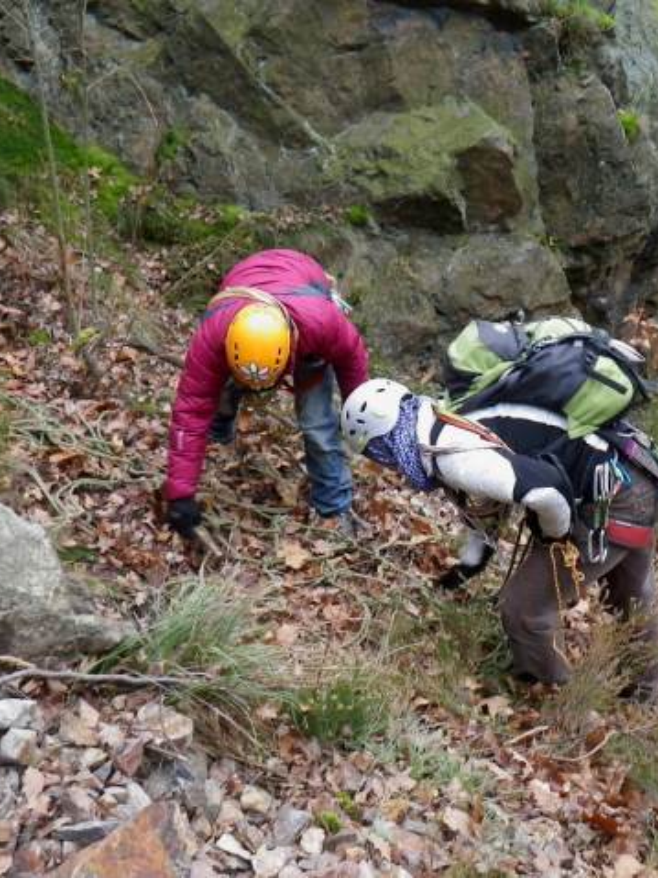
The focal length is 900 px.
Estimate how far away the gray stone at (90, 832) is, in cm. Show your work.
Endpoints: (53, 836), (120, 824)
Physical span ≈ 20.1 cm
Apparent span = √((120 − 53)² + (836 − 824)²) = 68 px
Depth = focal length × physical span / apparent span = 900 × 20.1 / 68 = 266.0 cm
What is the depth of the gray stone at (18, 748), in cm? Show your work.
Endpoints: (0, 746), (37, 746)
Physical span ≈ 12.4 cm
Apparent span = 37 − 0 = 37 px
Depth = focal length × physical span / apparent span = 900 × 12.4 / 37 = 301.6 cm
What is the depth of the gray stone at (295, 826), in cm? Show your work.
Endpoints: (273, 824), (310, 824)
Physical span ≈ 13.1 cm
Apparent span = 310 − 273 = 37 px
Depth = focal length × physical span / apparent span = 900 × 13.1 / 37 = 318.6 cm
